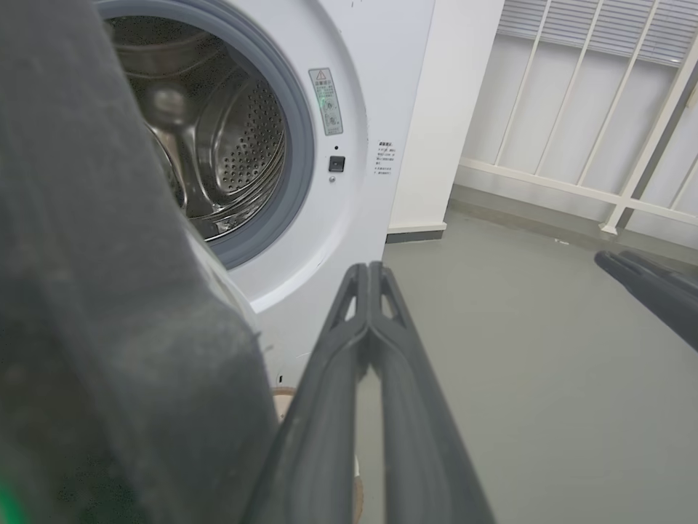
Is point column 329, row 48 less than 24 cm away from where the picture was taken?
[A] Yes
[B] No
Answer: B
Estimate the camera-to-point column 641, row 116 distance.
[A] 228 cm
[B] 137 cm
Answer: B
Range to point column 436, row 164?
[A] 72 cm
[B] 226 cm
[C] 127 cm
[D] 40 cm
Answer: C
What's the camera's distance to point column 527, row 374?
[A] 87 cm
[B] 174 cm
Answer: A
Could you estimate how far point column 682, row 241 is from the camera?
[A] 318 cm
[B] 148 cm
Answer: B
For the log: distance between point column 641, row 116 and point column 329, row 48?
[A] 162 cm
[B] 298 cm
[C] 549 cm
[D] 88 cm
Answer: A
